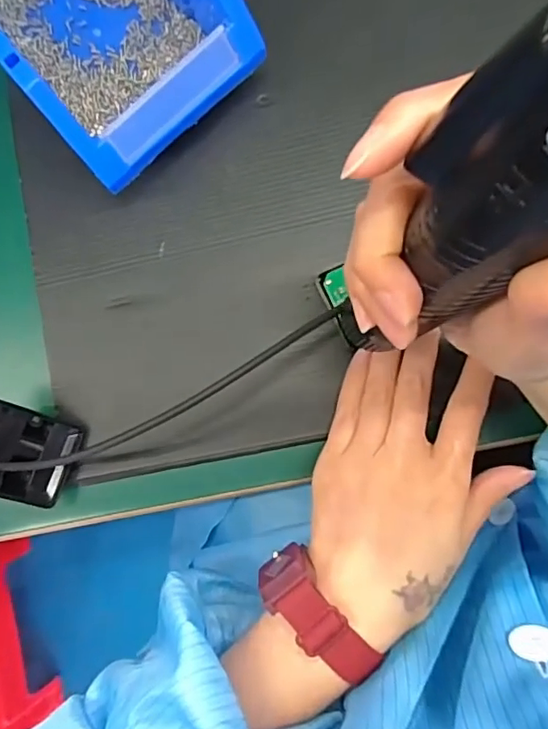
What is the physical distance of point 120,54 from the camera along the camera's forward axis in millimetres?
319

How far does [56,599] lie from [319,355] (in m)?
0.917

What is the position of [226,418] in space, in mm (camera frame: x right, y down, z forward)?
(-29, 31, 321)

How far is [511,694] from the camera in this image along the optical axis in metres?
0.238

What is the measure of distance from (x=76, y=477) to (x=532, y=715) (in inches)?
9.34

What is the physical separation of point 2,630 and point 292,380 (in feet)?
2.907

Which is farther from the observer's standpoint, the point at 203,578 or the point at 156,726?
the point at 203,578

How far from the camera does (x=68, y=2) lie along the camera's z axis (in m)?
0.321

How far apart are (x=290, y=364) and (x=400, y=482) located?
0.295 feet

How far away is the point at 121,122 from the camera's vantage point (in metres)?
0.274

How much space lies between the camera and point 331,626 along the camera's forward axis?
0.835 feet

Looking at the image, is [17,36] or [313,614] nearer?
[313,614]

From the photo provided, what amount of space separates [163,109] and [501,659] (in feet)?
1.003

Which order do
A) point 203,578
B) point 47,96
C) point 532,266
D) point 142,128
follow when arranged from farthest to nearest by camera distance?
point 203,578 → point 142,128 → point 47,96 → point 532,266

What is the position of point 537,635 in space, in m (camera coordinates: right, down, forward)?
(0.115, 0.119, 0.262)

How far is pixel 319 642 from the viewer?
254 mm

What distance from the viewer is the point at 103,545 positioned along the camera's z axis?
1017mm

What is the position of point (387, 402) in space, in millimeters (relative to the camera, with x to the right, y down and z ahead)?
(54, 18, 281)

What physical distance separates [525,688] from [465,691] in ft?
0.075

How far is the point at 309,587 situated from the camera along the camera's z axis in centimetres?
26.0

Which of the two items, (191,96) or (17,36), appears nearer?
(191,96)

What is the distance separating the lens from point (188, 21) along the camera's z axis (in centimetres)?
31.4

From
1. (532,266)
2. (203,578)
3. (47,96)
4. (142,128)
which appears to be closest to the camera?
(532,266)
